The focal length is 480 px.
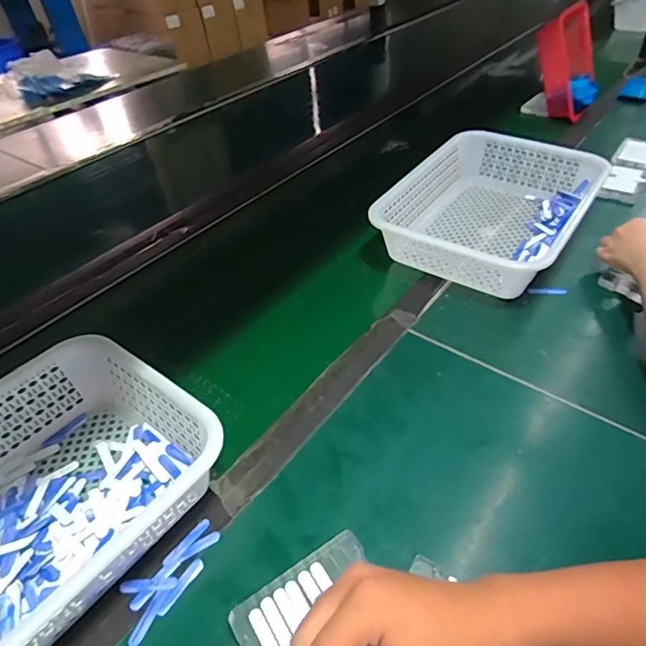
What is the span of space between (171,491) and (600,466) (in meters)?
0.424

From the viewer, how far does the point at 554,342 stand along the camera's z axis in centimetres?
60.6

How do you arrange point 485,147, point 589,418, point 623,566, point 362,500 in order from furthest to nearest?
point 485,147, point 589,418, point 362,500, point 623,566

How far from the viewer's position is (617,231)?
65.1 centimetres

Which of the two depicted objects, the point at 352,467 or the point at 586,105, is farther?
the point at 586,105

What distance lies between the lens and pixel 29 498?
495 mm

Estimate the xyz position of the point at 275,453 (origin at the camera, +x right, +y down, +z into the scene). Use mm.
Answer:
(-50, 140, 511)

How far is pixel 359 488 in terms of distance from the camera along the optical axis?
0.470 m

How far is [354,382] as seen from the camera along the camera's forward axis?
0.573m

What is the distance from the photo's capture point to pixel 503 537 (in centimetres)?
42.7

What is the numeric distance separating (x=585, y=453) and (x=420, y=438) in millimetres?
170

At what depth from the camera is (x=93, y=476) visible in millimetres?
514

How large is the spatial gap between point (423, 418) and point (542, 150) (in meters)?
0.579

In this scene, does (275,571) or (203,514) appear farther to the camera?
(203,514)

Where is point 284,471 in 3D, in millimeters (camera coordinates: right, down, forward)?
(-39, 152, 489)

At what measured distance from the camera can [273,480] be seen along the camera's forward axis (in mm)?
484

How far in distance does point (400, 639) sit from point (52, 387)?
47.2 cm

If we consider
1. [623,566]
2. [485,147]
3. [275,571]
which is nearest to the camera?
[623,566]

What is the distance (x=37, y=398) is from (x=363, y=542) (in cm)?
39.3

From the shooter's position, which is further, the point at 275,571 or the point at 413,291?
the point at 413,291

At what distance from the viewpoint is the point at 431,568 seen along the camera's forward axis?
1.319ft

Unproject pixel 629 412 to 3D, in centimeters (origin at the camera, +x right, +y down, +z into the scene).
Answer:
(33.6, 9.8, 51.0)

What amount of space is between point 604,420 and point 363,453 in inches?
10.50
